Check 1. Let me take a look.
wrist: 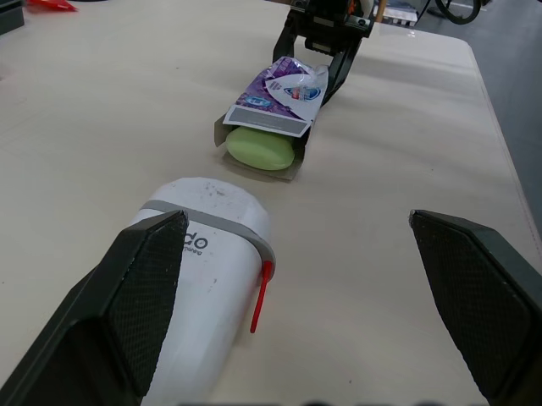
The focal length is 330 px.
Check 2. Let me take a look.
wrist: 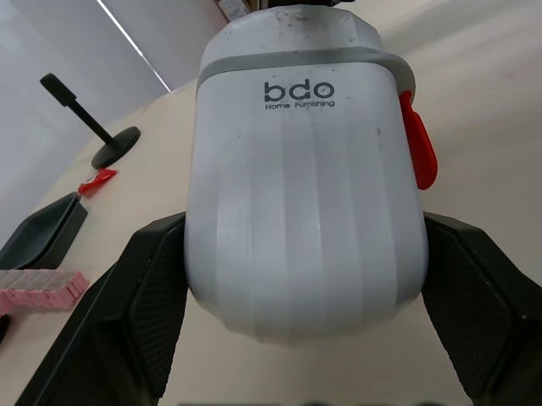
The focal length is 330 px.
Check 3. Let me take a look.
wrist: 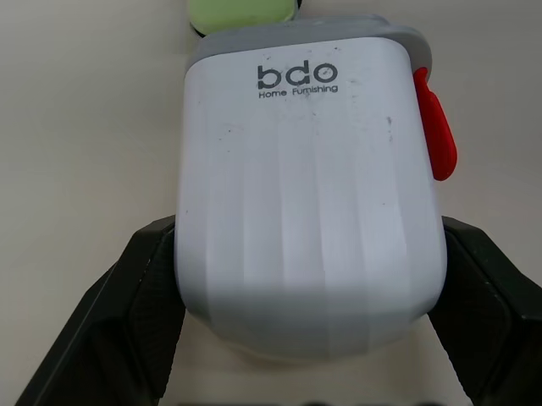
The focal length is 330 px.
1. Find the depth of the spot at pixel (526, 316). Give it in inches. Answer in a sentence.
The camera depth at the spot at pixel (526, 316) is 2 inches.
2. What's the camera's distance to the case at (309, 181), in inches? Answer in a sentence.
The case at (309, 181) lies at roughly 3 inches from the camera.
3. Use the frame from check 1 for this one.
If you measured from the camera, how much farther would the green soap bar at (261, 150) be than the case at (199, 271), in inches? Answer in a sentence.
The camera's distance to the green soap bar at (261, 150) is greater than its distance to the case at (199, 271) by 4 inches.
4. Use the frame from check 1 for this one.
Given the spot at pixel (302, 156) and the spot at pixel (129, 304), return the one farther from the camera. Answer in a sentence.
Looking at the spot at pixel (302, 156) and the spot at pixel (129, 304), the one further back is the spot at pixel (302, 156).
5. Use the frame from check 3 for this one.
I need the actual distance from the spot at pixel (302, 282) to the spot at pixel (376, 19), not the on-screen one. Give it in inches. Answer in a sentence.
The vector from the spot at pixel (302, 282) to the spot at pixel (376, 19) has a length of 3 inches.
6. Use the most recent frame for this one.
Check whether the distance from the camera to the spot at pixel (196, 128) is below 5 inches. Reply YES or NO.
YES
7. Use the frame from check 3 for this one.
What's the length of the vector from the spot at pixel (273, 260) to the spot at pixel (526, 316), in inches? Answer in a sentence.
The spot at pixel (273, 260) and the spot at pixel (526, 316) sit about 2 inches from each other.
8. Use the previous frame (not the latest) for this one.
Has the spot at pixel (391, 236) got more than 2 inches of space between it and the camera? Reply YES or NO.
YES
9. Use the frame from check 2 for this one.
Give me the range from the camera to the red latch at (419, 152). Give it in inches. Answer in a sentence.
The red latch at (419, 152) lies at roughly 4 inches from the camera.
